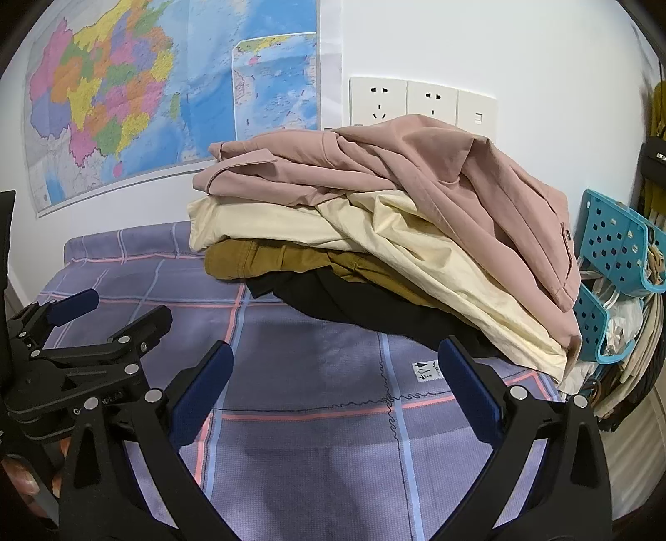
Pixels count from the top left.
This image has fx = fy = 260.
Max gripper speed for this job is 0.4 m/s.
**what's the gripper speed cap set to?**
It's capped at 0.4 m/s.

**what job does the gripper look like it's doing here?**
It looks like it's handling or sorting a pile of clothes.

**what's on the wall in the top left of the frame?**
It's a colorful map.

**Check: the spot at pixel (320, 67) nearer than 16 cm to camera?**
Nope.

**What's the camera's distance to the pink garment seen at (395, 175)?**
About 22.6 cm.

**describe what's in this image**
Black gripper jaws with dark blue pads are in front of a stack of pink, cream, olive and black clothes on a purple plaid cloth, with a map and outlets on the wall and blue baskets at the right.

